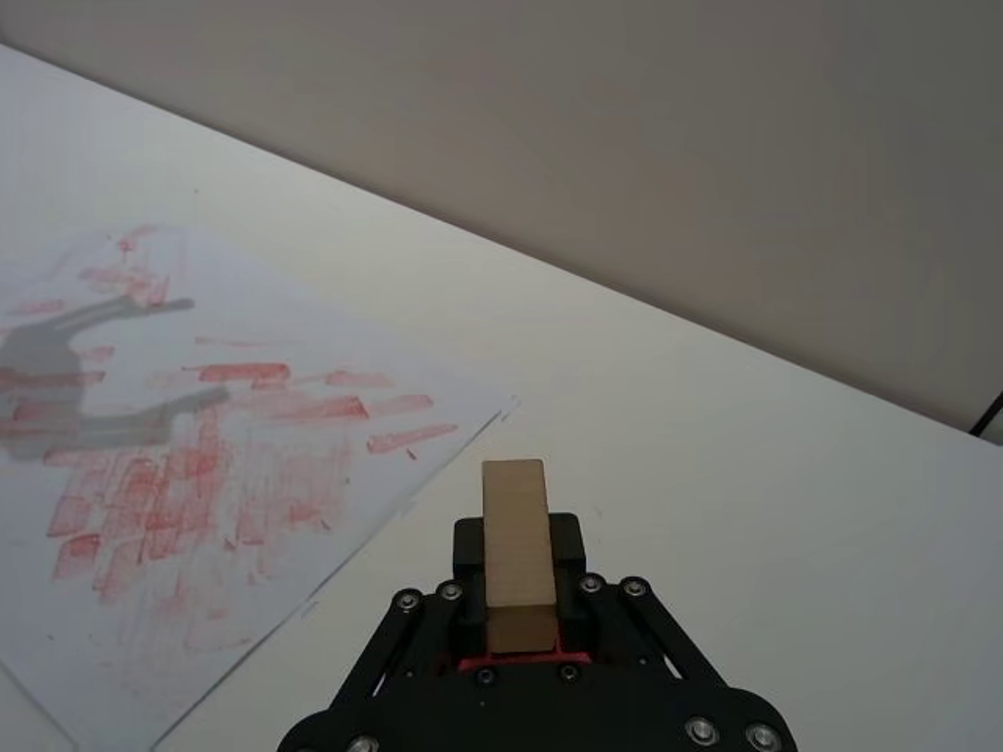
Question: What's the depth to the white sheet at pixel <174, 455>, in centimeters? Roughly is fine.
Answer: The camera is 25 centimeters from the white sheet at pixel <174, 455>.

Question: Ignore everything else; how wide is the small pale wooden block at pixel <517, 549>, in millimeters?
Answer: I'd put it at 17 millimeters.

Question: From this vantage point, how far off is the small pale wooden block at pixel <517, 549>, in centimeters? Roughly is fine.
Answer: I'd estimate 15 centimeters.

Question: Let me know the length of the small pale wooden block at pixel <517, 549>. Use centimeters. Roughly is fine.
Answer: About 5 centimeters, I think.

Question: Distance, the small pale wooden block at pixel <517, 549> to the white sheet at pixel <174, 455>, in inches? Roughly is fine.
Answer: Just about 7 inches.

